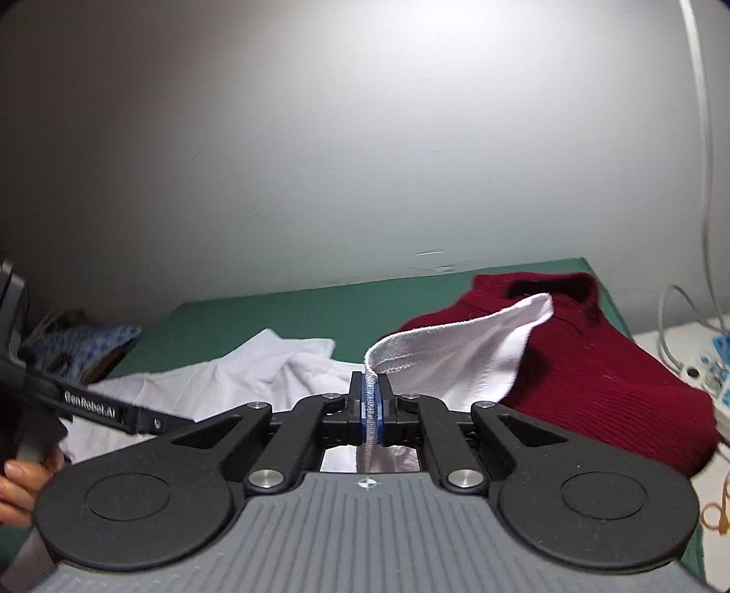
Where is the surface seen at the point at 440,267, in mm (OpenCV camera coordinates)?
(106, -48, 506)

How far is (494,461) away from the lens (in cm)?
7.0

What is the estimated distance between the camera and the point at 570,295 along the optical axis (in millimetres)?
278

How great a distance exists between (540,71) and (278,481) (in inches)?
18.75

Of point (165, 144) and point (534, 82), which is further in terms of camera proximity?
point (165, 144)

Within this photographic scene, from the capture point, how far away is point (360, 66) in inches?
14.67

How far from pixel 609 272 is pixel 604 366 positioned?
0.321 metres

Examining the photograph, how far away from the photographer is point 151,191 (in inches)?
21.86

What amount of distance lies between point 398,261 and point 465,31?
0.350m

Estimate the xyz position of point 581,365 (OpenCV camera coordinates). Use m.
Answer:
(0.153, 0.048, 0.209)

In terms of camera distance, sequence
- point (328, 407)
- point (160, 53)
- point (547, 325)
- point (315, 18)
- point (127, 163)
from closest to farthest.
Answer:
point (328, 407)
point (547, 325)
point (315, 18)
point (160, 53)
point (127, 163)

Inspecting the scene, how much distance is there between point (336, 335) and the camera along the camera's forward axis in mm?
431

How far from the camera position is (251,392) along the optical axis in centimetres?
35.3

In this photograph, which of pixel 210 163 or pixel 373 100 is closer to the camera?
pixel 373 100

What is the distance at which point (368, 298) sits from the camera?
0.493 meters

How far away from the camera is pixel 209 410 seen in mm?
326

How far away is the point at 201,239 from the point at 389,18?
1.636ft
